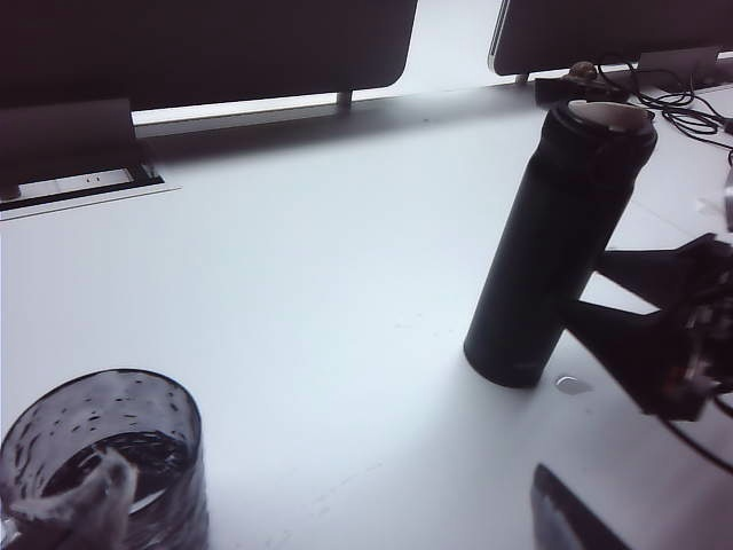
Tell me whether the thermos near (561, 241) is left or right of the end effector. right
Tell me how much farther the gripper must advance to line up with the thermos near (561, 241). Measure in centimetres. 23.2 cm
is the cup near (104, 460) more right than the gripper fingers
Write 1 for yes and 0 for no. 0
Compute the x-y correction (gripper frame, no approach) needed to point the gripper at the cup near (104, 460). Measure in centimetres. left: 12.5 cm, down: 12.5 cm
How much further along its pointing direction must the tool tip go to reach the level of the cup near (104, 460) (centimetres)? 11.5 cm
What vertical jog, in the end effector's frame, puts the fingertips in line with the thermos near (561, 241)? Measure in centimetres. down: 5.9 cm
